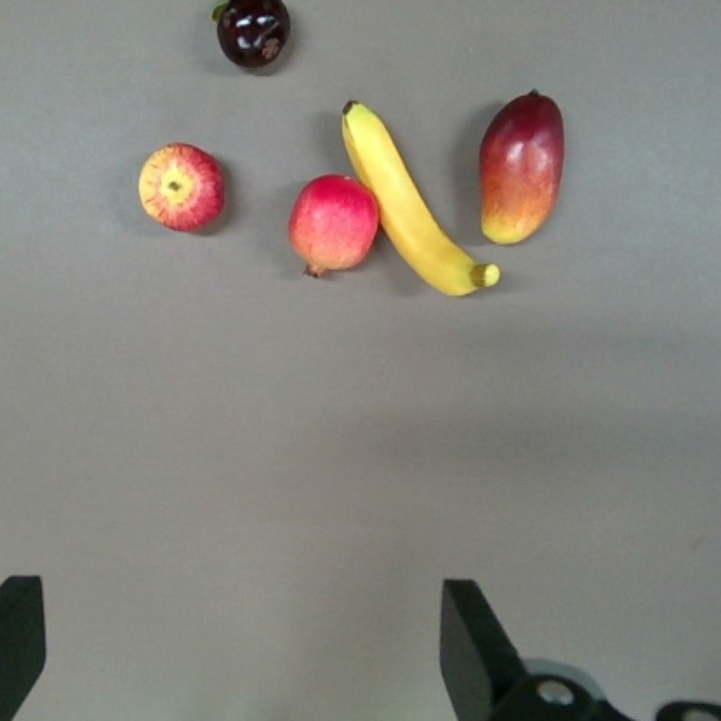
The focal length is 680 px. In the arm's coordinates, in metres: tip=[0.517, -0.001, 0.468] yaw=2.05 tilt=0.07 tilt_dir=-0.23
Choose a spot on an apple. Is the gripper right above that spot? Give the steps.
Apple: pixel (183, 186)
Where the gripper would land: (298, 353)
Offset right in the image ≈ -0.091 m
Offset up in the image ≈ 0.149 m
Image right, in the arm's axes = (cos(yaw), sin(yaw)) = (cos(2.05), sin(2.05)) = (-0.461, 0.887)
Image up, in the arm's axes = (-sin(yaw), cos(yaw)) = (-0.887, -0.461)
Move = offset right × image right + offset up × image up = -0.091 × (-0.461, 0.887) + 0.149 × (-0.887, -0.461) = (-0.090, -0.149) m
Goal = tip + move = (0.517, -0.001) + (-0.090, -0.149) = (0.427, -0.150) m
Length of the move = √((-0.090)² + (-0.149)²) = 0.174 m
Lined up (within 0.02 m)? 0.174 ≥ 0.02, so no
